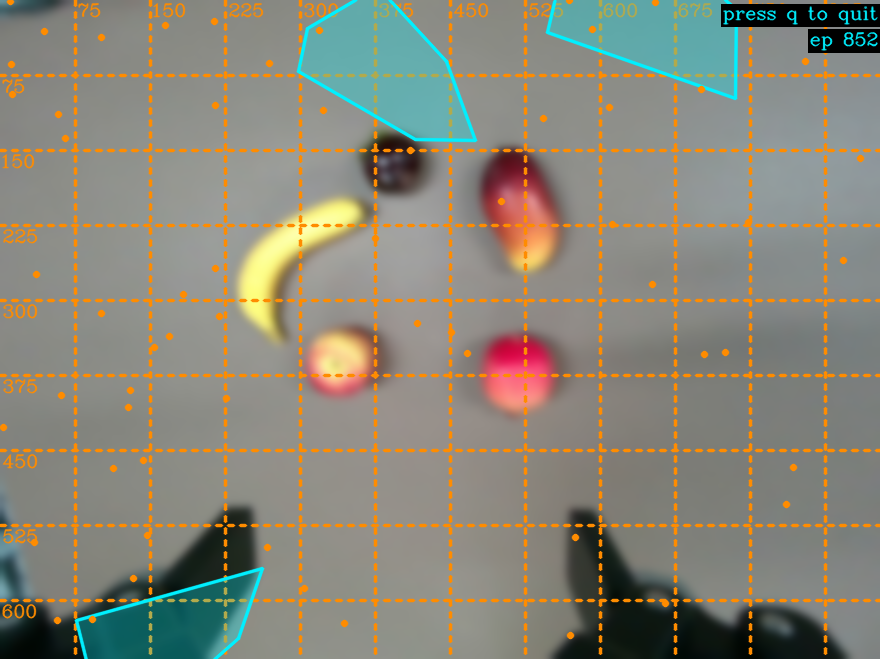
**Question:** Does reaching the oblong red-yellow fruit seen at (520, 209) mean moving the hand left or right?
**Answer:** Right

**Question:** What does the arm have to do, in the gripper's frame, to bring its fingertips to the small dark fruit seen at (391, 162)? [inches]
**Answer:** 1.7in to the left, then 7.9in up, then 15.1in forward

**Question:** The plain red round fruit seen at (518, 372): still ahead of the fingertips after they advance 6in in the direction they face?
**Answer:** Yes

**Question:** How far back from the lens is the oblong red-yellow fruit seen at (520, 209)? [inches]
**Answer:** 20.1in

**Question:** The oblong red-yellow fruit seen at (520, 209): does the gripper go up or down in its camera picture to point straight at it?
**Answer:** Up

